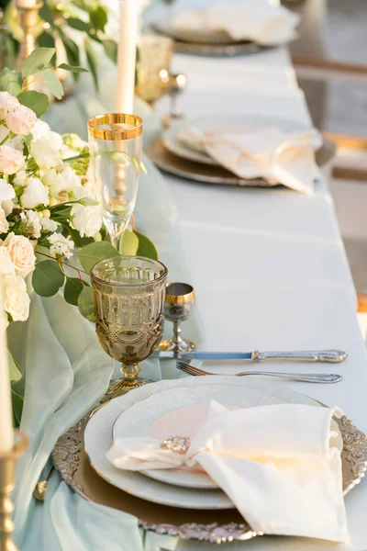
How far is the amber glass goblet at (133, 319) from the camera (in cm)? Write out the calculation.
Opposite edges: (121, 255), (133, 388)
Physical span ≈ 16.5 cm
Span in the image = √((133 - 121)² + (388 - 255)²) = 134 px
Focal length ≈ 1430 px
Depth = focal length × physical span / span in the image = 1430 × 16.5 / 134 = 176.1 cm
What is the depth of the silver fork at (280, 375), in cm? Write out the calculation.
Opposite edges: (175, 366), (341, 380)
Physical span ≈ 22.0 cm
Span in the image = √((341 - 175)² + (380 - 366)²) = 167 px
Depth = focal length × physical span / span in the image = 1430 × 22.0 / 167 = 188.4 cm
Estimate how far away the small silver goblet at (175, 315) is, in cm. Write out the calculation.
Opposite edges: (184, 282), (175, 353)
Physical span ≈ 9.6 cm
Span in the image = √((184 - 175)² + (353 - 282)²) = 72 px
Depth = focal length × physical span / span in the image = 1430 × 9.6 / 72 = 190.7 cm
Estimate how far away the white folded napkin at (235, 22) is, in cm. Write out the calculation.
Opposite edges: (172, 22), (298, 22)
Physical span ≈ 35.6 cm
Span in the image = 298 - 172 = 126 px
Depth = focal length × physical span / span in the image = 1430 × 35.6 / 126 = 404.0 cm
